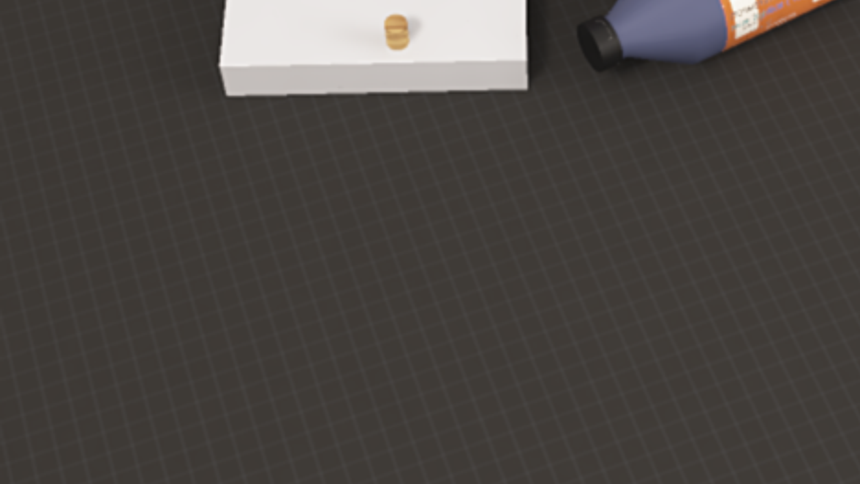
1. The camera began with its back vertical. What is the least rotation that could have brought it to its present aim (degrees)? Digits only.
58
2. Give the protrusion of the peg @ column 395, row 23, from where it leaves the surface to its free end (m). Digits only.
0.017
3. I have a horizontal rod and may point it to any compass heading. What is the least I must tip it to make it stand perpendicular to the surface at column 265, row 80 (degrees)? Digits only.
0
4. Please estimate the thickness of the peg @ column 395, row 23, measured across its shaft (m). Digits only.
0.013
